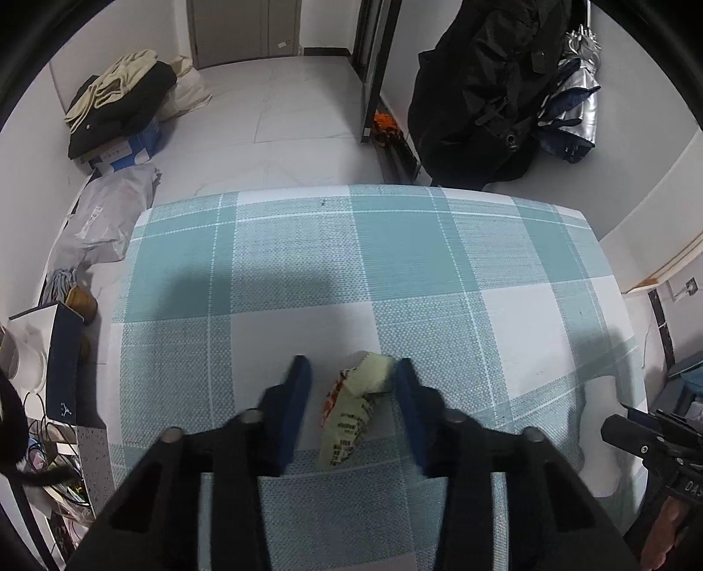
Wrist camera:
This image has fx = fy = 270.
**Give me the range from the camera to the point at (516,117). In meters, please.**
0.210 m.

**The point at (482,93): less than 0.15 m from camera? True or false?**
False.

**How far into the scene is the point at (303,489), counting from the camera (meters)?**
0.086 m.

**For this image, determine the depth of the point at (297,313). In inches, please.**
4.6 in.

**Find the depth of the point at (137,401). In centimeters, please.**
8.7 cm.

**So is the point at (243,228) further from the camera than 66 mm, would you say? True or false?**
True.

